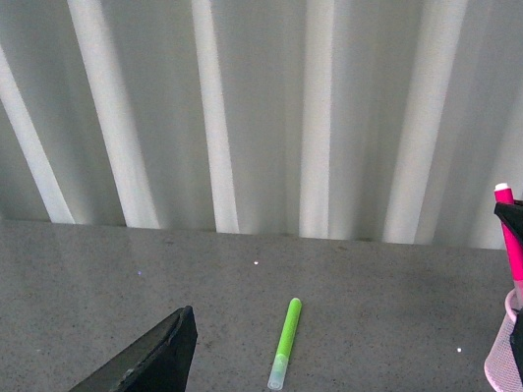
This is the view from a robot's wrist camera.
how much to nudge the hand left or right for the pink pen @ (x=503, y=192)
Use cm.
14.8 centimeters to the right
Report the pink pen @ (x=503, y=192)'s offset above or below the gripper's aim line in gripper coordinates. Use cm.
5.7 centimeters down
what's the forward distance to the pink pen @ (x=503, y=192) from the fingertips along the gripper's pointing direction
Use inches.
8.8 inches
